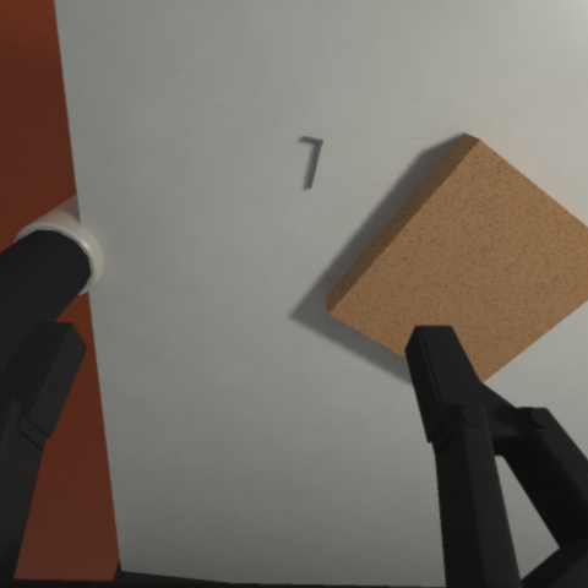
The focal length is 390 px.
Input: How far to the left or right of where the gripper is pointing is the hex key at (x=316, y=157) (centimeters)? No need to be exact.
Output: right by 5
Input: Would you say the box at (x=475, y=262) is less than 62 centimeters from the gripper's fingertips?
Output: yes
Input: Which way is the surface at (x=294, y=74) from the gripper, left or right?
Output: right
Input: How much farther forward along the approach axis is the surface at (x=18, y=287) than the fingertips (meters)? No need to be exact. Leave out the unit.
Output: 0.15
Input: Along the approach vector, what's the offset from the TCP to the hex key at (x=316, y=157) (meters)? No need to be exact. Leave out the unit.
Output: 0.28
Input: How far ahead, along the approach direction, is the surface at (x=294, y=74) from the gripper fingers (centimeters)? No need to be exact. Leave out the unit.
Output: 30
